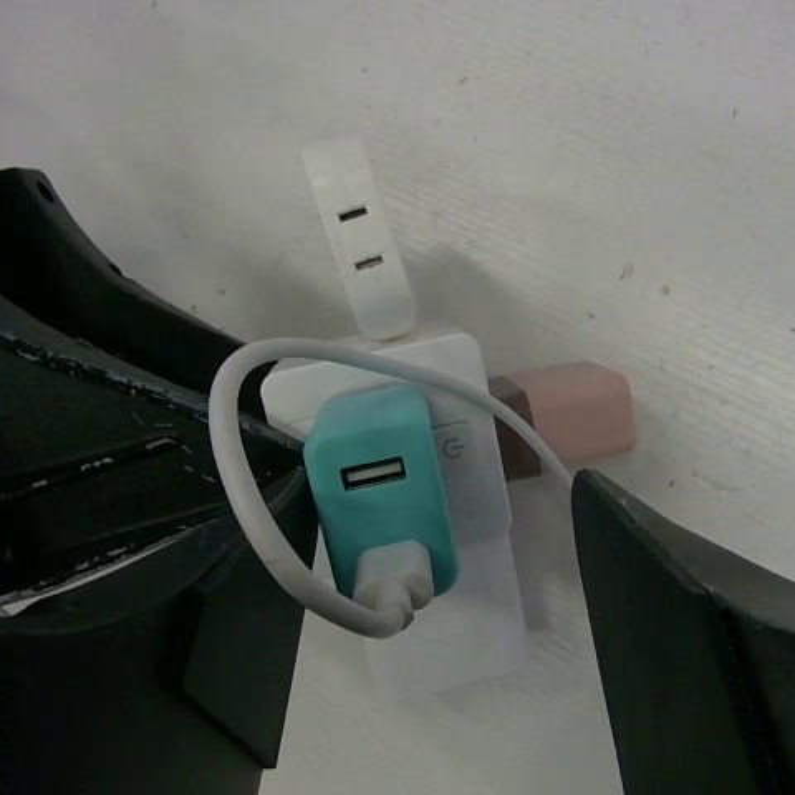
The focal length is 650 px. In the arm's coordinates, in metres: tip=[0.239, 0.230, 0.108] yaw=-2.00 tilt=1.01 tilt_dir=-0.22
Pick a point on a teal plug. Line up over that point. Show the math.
Teal plug: pixel (386, 487)
Where the gripper would land: (444, 486)
Gap right in the image ~ -0.005 m
Gap up in the image ~ 0.000 m
Image right, in the arm's axes = (cos(yaw), sin(yaw)) = (cos(-2.00), sin(-2.00)) = (-0.416, -0.909)
Image up, in the arm's axes = (-sin(yaw), cos(yaw)) = (0.909, -0.416)
Move = gap right * image right + gap up * image up = -0.005 * (-0.416, -0.909) + 0.000 * (0.909, -0.416) = (0.002, 0.005) m
Goal = tip + move = (0.239, 0.230) + (0.002, 0.005) = (0.241, 0.235) m
Length of the move = sqrt(0.002**2 + 0.005**2) = 0.005 m
Lined up to begin with (within 0.02 m)? 0.005 < 0.02, so yes
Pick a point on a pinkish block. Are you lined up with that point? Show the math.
Pinkish block: pixel (577, 411)
Where the gripper would land: (444, 486)
Gap right in the image ~ 0.023 m
Gap up in the image ~ 0.022 m
Image right, in the arm's axes = (cos(yaw), sin(yaw)) = (cos(-2.00), sin(-2.00)) = (-0.416, -0.909)
Image up, in the arm's axes = (-sin(yaw), cos(yaw)) = (0.909, -0.416)
Move = gap right * image right + gap up * image up = 0.023 * (-0.416, -0.909) + 0.022 * (0.909, -0.416) = (0.010, -0.030) m
Goal = tip + move = (0.239, 0.230) + (0.010, -0.030) = (0.249, 0.200) m
Length of the move = sqrt(0.010**2 + (-0.030)**2) = 0.032 m
Lined up (within 0.02 m)? 0.032 >= 0.02, so no
